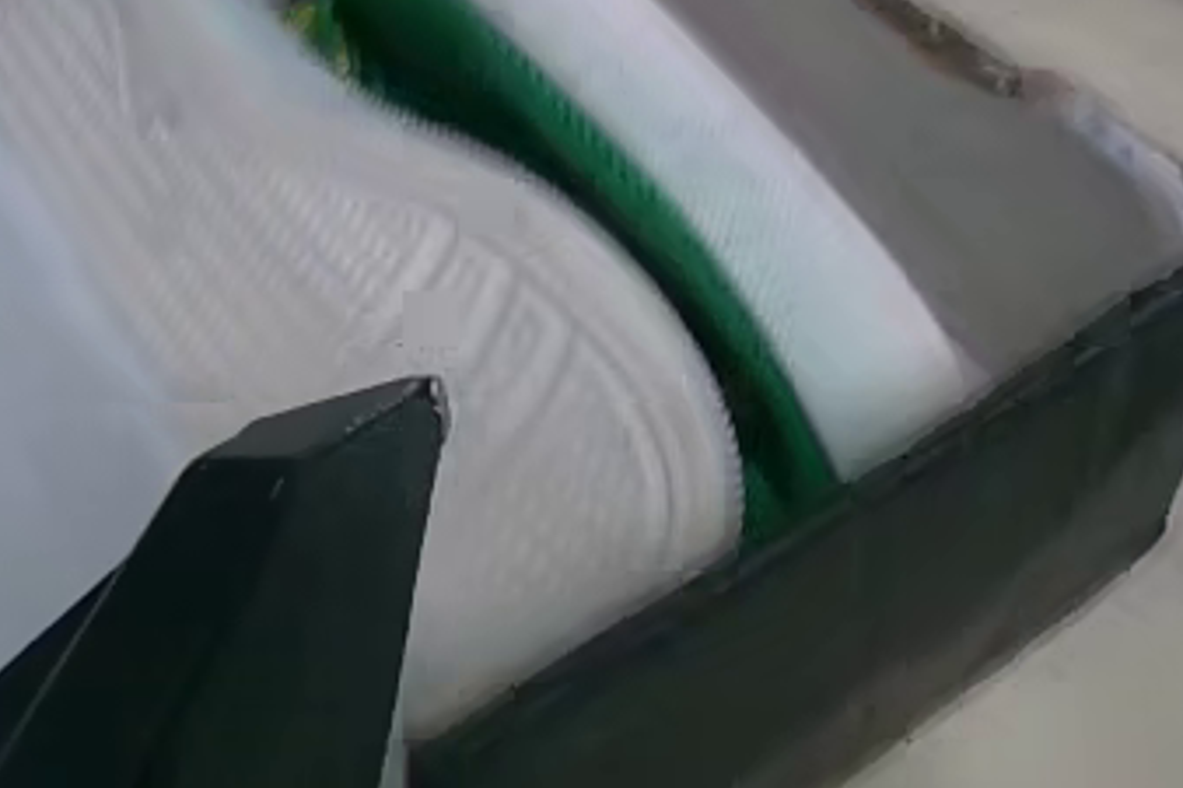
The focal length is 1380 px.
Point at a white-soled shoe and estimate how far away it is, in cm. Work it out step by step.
Pixel: (299, 243)
Endpoints: (177, 401), (491, 156)
Size in the image = √((491 − 177)² + (401 − 156)²) = 398 px
Physical size ≈ 5.2 cm
Distance = focal length × physical size ÷ size in the image = 1380 × 5.2 ÷ 398 = 18.0 cm
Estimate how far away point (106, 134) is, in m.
0.19
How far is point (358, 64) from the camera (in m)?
0.22
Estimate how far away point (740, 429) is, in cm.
18.1
